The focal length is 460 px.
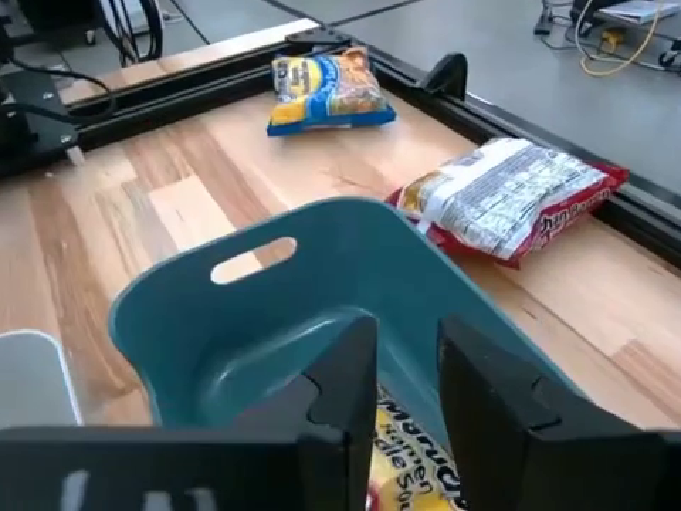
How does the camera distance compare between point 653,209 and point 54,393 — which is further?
point 653,209

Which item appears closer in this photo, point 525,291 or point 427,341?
point 427,341

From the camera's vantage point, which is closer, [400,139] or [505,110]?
[400,139]

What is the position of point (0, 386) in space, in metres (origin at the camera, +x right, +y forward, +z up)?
(-0.148, 0.208, -0.057)

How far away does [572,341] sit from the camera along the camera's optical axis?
0.896 feet

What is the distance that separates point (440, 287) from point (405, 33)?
3.660 metres

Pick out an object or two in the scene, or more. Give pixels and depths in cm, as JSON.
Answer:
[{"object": "packet", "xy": [403, 453], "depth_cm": 18.9}]

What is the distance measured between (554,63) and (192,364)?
10.819ft

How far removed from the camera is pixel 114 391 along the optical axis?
28.0 cm

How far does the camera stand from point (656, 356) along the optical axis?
259 millimetres

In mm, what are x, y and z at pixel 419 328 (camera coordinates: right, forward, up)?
(43, 250, -40)

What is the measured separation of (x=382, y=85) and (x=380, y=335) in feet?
1.179

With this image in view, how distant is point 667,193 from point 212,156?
2.113 m

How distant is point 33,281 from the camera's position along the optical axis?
358 millimetres

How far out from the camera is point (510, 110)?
2531 mm

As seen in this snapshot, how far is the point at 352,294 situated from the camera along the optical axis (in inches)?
11.32

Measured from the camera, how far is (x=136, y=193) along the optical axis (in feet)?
1.403

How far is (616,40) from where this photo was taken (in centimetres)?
301.0
